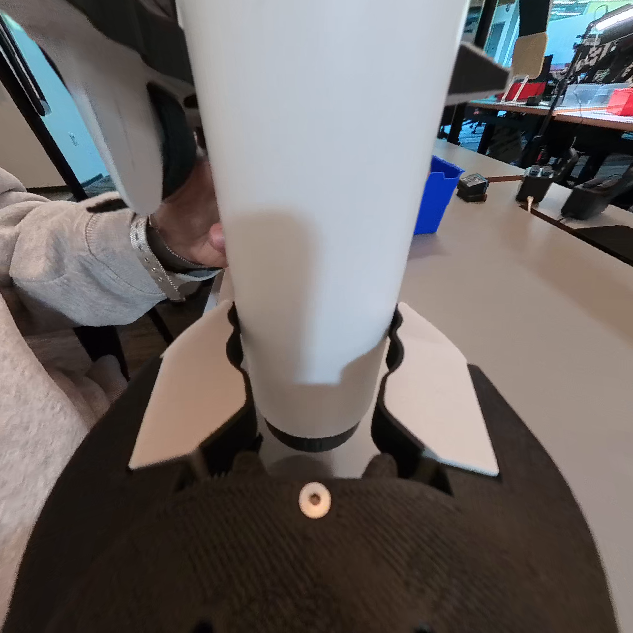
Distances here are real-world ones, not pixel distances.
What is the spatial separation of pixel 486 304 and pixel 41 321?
511mm

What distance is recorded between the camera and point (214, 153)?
0.245 ft

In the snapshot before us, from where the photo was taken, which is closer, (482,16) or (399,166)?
(399,166)

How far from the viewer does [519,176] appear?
68.2 cm

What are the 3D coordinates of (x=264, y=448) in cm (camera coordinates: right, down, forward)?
(-4.1, 10.4, 20.8)

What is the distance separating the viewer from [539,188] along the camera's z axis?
53.9 cm

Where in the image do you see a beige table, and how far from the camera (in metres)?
[513, 308], 0.320 metres

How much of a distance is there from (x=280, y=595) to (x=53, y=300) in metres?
0.34

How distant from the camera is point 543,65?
3523 mm

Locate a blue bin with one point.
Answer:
(435,198)

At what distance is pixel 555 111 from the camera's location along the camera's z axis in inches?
64.74

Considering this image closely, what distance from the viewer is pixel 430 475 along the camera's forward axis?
0.209ft

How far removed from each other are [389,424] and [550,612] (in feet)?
0.12

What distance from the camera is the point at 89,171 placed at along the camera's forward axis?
3402 millimetres

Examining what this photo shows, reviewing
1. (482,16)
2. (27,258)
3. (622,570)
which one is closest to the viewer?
(622,570)

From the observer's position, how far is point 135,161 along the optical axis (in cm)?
9.0

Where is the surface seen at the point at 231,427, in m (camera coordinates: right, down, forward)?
(-0.022, 0.028, 0.068)

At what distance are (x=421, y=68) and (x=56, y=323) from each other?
0.40 meters

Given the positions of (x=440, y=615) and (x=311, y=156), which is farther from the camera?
(x=311, y=156)
